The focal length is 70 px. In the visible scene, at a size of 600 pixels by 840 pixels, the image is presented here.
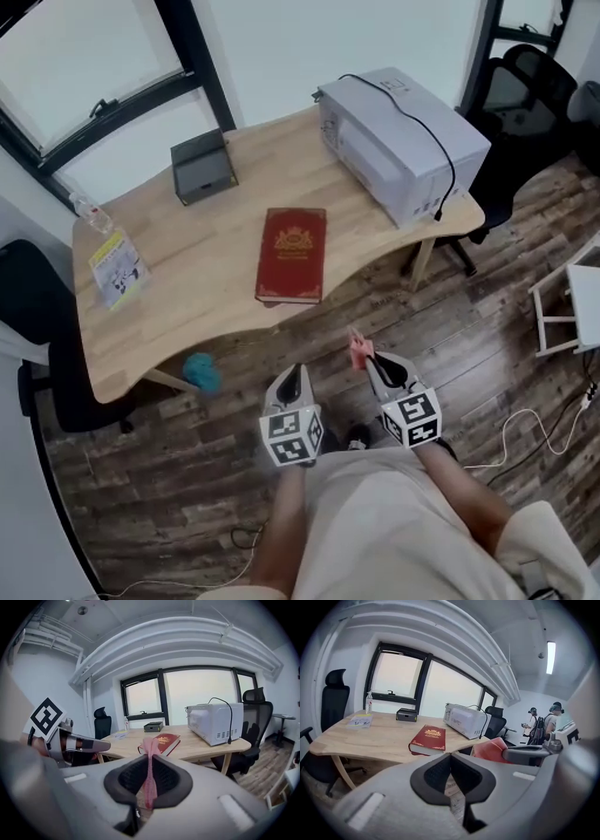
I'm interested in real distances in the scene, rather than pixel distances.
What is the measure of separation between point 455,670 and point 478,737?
1.457m

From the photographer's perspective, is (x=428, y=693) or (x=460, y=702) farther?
(x=460, y=702)

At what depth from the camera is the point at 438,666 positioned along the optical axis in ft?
3.880

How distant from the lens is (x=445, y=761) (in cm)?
8.9

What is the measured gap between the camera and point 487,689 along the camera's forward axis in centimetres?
202.9

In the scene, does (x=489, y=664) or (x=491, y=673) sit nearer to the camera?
(x=489, y=664)

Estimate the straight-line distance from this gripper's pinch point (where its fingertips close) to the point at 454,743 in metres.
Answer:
0.403

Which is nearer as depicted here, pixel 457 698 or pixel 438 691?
pixel 438 691

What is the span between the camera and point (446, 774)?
85 mm

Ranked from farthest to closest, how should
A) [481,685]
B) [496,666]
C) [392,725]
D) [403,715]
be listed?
1. [481,685]
2. [496,666]
3. [403,715]
4. [392,725]

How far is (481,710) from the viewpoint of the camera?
214.6cm

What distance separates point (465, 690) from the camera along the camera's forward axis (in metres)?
1.694

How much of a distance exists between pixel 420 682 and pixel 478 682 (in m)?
1.557

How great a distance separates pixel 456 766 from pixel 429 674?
4.721 ft

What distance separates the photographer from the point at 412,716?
2.132ft

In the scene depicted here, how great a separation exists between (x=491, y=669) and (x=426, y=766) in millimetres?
1996

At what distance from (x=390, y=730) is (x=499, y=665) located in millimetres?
1891

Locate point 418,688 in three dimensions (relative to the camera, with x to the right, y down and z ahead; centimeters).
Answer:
(-54.5, -51.1, 108.4)

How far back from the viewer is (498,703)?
7.973ft

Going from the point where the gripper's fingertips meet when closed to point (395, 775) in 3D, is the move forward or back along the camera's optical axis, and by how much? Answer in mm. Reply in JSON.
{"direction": "back", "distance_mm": 65}

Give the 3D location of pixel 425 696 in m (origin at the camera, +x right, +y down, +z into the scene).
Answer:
(-0.468, -0.421, 1.241)

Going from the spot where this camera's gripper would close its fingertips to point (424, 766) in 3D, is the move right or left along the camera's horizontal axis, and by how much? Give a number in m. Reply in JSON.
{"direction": "left", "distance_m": 0.035}

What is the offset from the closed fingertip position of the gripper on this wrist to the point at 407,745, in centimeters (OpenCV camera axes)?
(-23.9, 8.9, 22.8)

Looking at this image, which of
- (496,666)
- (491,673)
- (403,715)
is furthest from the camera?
(491,673)

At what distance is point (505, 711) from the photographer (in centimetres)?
280.8

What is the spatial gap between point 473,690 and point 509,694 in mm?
2015

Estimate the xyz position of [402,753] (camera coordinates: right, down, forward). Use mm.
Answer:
(-223, 160, 276)
